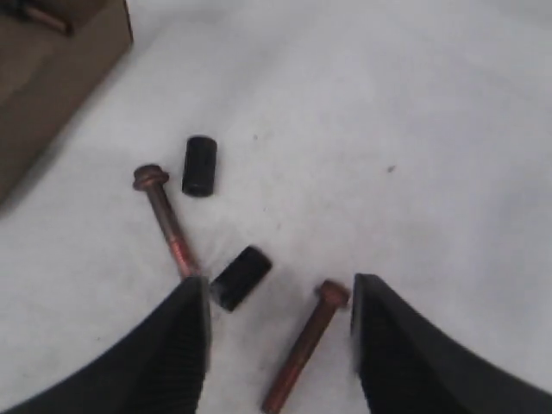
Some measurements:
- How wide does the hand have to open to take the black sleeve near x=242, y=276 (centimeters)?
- 1.7cm.
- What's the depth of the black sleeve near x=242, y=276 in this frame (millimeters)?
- 201mm.
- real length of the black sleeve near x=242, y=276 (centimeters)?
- 3.2cm.
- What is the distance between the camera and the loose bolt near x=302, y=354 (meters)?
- 0.196m.
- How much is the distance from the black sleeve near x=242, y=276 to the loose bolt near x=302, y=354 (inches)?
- 1.8in.
